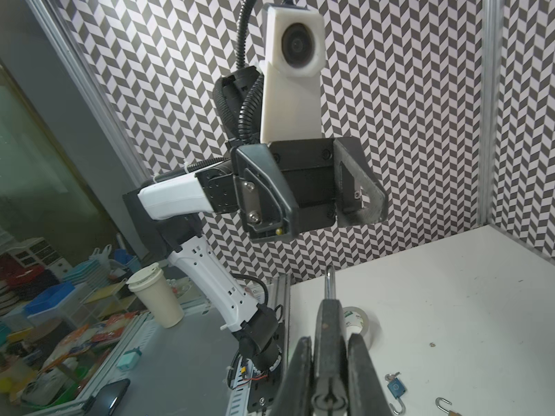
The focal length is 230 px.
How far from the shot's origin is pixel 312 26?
0.492 feet

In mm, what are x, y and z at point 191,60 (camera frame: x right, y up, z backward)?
(-201, 339, -641)

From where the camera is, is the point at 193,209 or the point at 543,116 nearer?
the point at 193,209

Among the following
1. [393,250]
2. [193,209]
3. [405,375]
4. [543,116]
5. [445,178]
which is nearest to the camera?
[193,209]

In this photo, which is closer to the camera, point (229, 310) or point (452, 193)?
point (229, 310)

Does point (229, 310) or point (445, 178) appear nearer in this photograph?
point (229, 310)

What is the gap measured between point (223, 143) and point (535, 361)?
83.1 centimetres

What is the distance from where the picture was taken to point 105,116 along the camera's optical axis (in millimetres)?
687

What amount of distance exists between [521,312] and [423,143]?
1.577ft

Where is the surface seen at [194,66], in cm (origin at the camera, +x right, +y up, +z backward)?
(-19.6, 32.8, -64.5)

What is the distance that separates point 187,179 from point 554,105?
743mm

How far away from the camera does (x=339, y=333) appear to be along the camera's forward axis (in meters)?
0.081

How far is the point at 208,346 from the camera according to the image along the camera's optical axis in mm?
678

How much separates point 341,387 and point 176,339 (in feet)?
2.731

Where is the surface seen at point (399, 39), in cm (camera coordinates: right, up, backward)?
(31.8, 41.4, -57.2)

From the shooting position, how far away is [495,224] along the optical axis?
66.0 centimetres

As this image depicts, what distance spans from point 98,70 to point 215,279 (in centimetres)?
56.7

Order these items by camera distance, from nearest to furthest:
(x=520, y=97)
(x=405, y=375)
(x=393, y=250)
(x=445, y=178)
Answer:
(x=405, y=375) → (x=520, y=97) → (x=445, y=178) → (x=393, y=250)

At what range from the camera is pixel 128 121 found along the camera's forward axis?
70.7cm

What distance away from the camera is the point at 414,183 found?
0.693 meters

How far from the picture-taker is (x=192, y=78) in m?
0.655

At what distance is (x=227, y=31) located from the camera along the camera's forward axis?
0.609 metres

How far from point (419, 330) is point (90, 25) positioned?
3.253 ft
